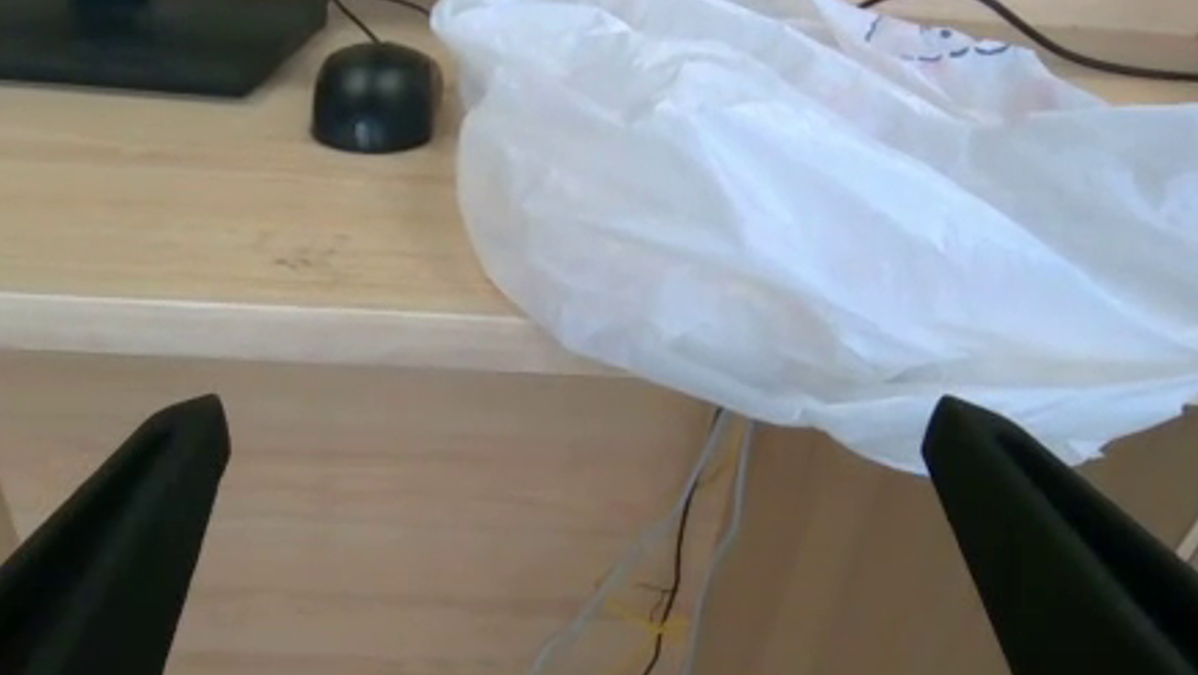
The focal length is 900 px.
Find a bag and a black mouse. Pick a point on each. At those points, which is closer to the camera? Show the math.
Bag: at (808, 208), depth ≈ 20.4 cm
Black mouse: at (381, 84), depth ≈ 35.7 cm
Compare the depths: 20.4 < 35.7
Closer: bag
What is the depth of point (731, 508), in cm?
83.3
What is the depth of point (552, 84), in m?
0.240
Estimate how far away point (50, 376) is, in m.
0.801
